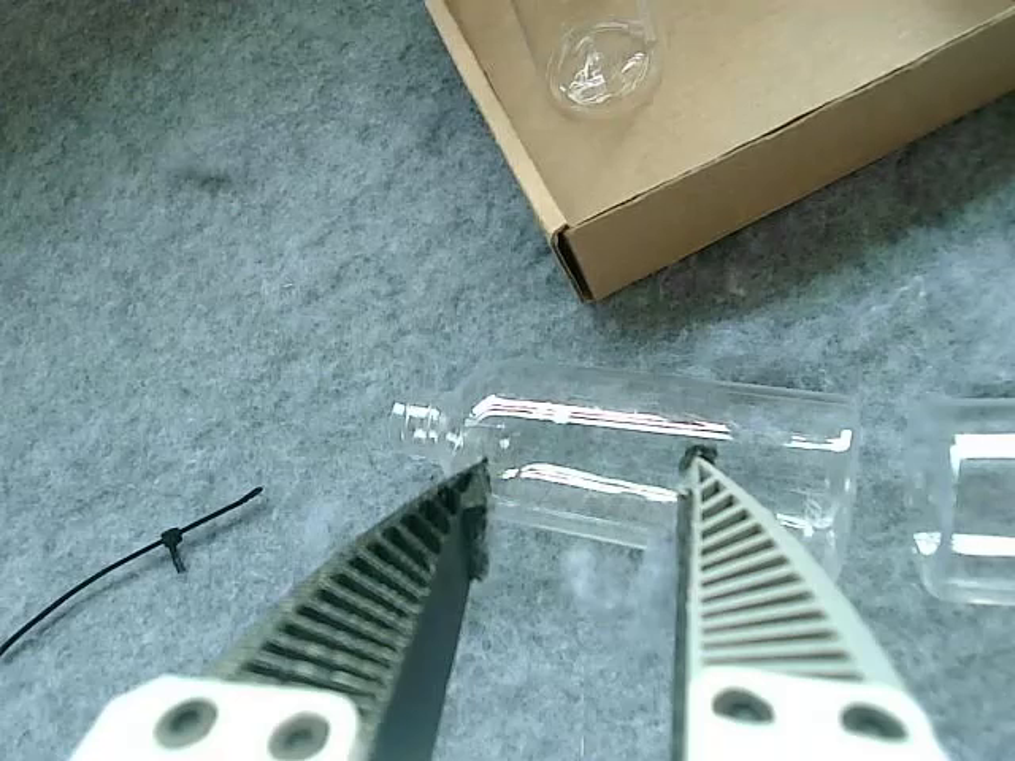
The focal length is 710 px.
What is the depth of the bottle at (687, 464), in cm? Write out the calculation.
Real size ≈ 12.8 cm
Opposite edges: (391, 422), (852, 488)
Size in the image = √((852 - 391)² + (488 - 422)²) = 466 px
Distance from the camera = focal length × real size / size in the image = 710 × 12.8 / 466 = 19.5 cm
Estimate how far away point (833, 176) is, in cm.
19.4
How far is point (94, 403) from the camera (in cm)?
25.9
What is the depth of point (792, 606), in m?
0.090
